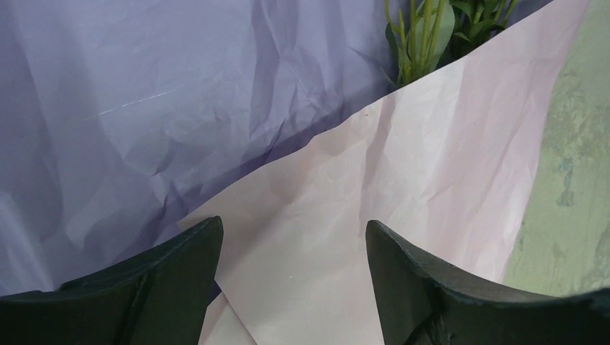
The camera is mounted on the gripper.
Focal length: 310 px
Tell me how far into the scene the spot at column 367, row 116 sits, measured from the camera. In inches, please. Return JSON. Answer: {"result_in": 7.4}
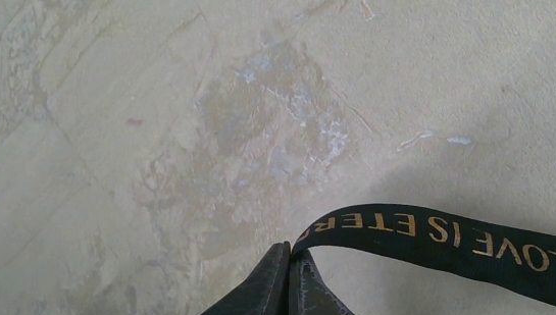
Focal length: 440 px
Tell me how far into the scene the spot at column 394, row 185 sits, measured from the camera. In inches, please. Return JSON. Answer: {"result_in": 7.7}
